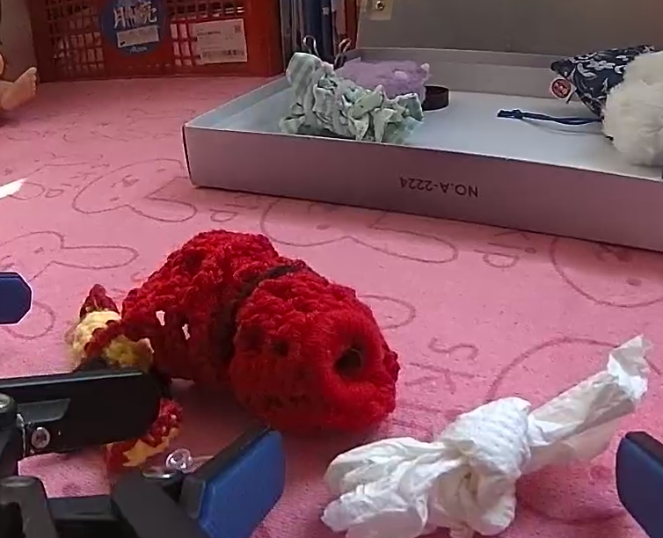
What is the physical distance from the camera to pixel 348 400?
0.534ft

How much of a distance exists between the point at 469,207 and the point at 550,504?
15.7cm

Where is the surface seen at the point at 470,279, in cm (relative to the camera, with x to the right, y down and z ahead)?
(5.3, 0.4, 24.8)

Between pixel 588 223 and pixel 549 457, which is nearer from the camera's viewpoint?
pixel 549 457

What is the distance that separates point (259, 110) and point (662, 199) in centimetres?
25.5

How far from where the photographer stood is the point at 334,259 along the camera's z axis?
273mm

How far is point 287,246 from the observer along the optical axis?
0.288 metres

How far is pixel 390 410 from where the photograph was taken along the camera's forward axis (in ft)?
0.569

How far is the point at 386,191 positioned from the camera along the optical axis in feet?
0.981

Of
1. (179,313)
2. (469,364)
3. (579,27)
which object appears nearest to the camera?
(179,313)

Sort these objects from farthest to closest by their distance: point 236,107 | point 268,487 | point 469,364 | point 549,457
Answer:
point 236,107 → point 469,364 → point 549,457 → point 268,487

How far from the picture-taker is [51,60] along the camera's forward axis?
746mm

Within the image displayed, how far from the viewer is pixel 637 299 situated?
0.227 metres

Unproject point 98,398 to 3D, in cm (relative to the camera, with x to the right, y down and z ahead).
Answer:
(-5.9, 3.1, 15.3)

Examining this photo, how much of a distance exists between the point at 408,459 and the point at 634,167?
9.82 inches

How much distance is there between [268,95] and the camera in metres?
0.415

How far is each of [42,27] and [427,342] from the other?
2.399 feet

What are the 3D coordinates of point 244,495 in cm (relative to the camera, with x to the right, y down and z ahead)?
(-1.7, 4.0, 11.2)

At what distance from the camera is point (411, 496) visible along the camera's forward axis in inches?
5.33

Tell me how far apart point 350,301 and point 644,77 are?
0.262m

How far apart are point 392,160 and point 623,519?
18.9 cm

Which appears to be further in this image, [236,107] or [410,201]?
[236,107]
